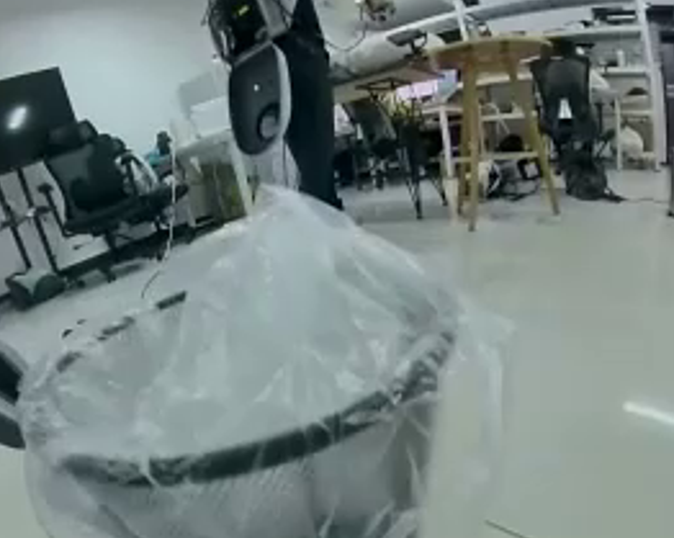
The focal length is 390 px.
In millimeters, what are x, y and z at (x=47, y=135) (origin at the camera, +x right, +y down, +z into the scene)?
(-2106, -1194, 2565)

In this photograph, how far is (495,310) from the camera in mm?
862

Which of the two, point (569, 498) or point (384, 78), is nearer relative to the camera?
point (569, 498)

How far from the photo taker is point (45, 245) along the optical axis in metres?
2.659

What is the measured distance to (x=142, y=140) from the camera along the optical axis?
3620mm

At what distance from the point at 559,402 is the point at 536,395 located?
36 millimetres

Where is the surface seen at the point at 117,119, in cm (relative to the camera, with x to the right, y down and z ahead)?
(-196.9, -154.7, 342.4)

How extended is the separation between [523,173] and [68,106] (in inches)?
127.47

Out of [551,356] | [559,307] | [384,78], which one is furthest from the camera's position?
[384,78]

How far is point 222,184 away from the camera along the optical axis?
12.618 feet

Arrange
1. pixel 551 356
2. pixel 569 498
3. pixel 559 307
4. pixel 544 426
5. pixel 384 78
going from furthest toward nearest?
pixel 384 78 > pixel 559 307 > pixel 551 356 > pixel 544 426 > pixel 569 498

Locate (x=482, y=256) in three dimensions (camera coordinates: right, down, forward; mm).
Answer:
(462, -53, 1299)

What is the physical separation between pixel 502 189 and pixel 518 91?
2.654 feet

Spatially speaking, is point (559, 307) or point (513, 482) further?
point (559, 307)

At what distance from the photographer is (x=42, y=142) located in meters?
2.545

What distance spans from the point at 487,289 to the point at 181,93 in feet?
13.127

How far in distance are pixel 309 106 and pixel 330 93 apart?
0.475 ft

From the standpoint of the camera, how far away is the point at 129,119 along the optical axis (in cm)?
353.0

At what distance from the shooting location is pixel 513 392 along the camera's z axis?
1.833 ft

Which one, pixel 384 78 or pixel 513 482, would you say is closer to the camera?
pixel 513 482

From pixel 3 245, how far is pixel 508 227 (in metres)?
3.429

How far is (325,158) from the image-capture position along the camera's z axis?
1824mm

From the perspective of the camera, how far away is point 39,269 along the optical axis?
2.660 m
